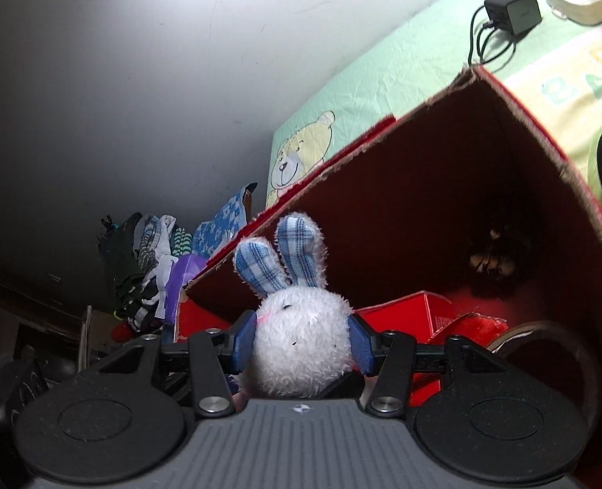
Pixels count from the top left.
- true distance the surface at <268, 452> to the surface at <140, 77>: 62.3 cm.
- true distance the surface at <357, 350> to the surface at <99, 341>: 117.7 cm.
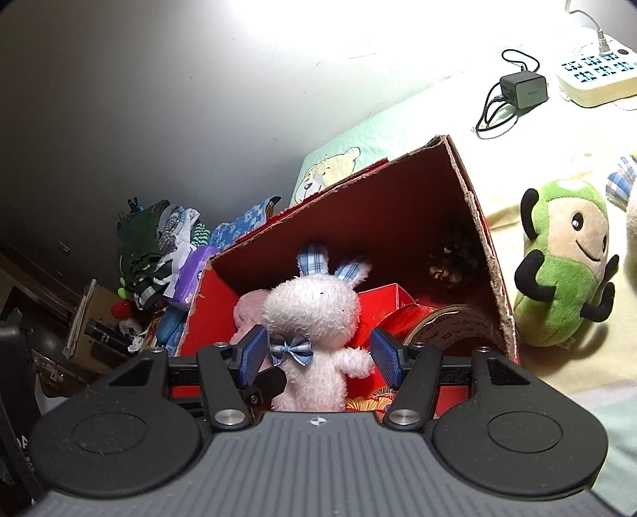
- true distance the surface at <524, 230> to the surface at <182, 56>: 68.1 cm.
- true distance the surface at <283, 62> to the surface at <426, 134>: 31.9 cm.
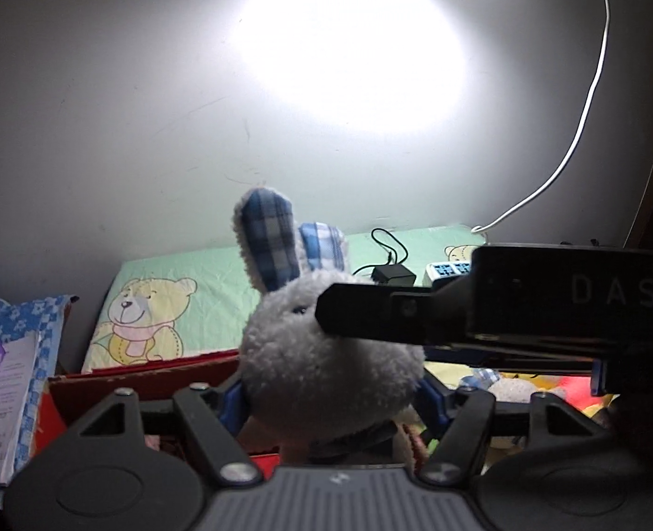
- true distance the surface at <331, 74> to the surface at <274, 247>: 50.0 cm.
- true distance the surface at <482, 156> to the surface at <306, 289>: 70.5 cm.
